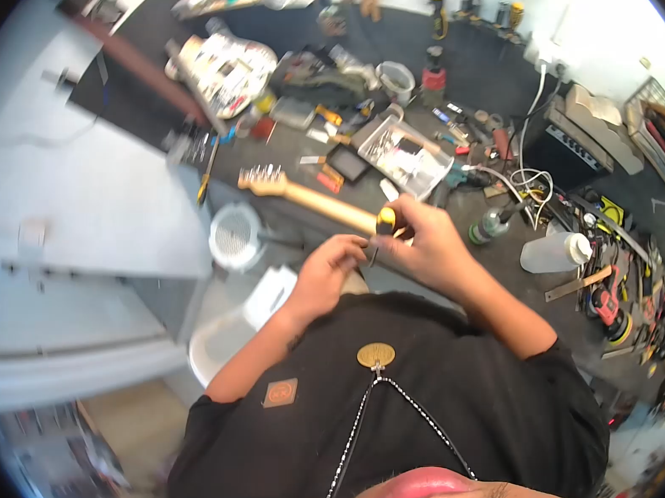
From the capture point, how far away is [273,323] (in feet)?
1.216

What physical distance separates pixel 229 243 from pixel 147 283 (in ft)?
3.845

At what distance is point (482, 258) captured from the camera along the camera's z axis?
2.061 ft

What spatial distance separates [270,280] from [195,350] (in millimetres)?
477

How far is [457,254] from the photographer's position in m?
0.296

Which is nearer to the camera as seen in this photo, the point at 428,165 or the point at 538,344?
the point at 538,344

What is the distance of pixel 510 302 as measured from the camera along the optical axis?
0.287m

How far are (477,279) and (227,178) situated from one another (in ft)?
4.031

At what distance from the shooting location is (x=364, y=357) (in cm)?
28.4

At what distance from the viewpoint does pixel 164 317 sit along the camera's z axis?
1.577 meters

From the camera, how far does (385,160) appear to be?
673 millimetres

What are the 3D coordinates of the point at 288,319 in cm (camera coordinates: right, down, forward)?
(-6.4, 10.2, 36.5)

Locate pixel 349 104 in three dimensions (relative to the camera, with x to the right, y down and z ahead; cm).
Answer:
(5.4, -46.1, 73.6)

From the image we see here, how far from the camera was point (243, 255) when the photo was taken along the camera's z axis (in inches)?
45.43

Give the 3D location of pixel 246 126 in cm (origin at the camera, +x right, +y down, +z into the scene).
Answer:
(-31.6, -44.7, 83.3)

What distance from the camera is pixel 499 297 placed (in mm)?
289

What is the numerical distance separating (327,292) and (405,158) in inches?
18.50

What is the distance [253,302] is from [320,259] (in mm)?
863

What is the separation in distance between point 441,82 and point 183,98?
0.932m
